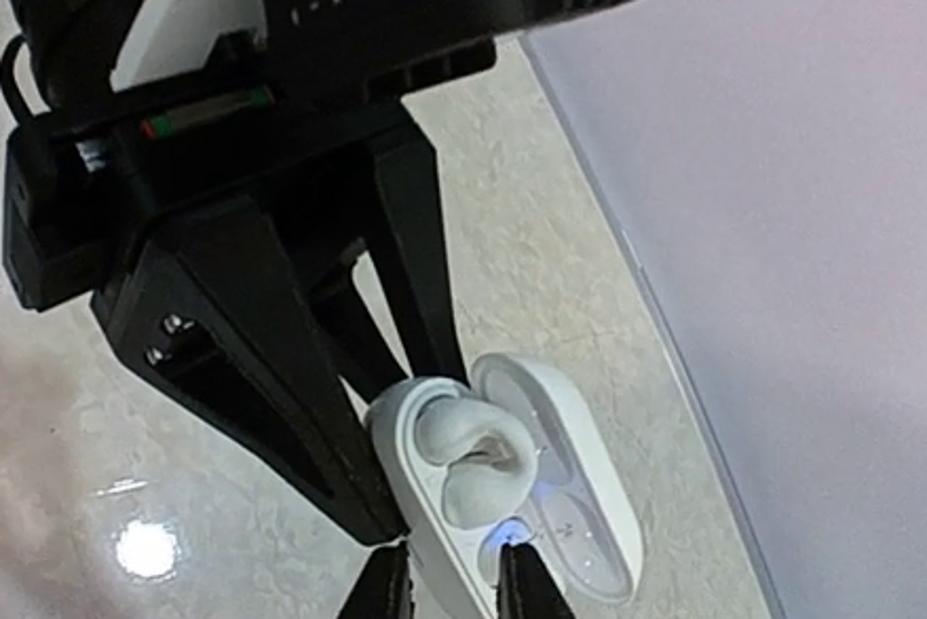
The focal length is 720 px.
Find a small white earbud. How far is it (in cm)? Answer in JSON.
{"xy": [471, 438], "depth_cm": 13.3}
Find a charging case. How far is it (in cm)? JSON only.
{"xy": [575, 514], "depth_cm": 13.7}
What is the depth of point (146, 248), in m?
0.12
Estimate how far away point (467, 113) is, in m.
0.66
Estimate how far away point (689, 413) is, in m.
0.63
